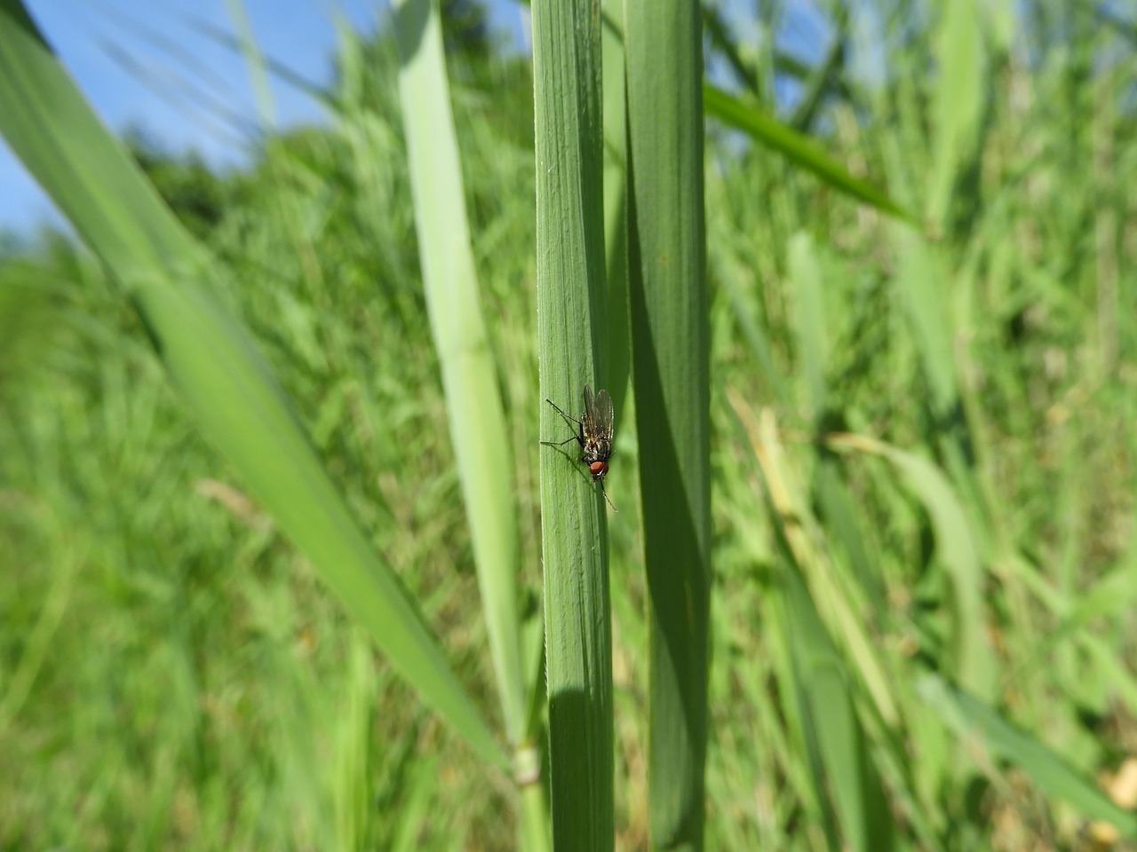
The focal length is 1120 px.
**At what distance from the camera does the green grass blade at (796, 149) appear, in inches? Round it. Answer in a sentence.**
I'd estimate 8 inches.

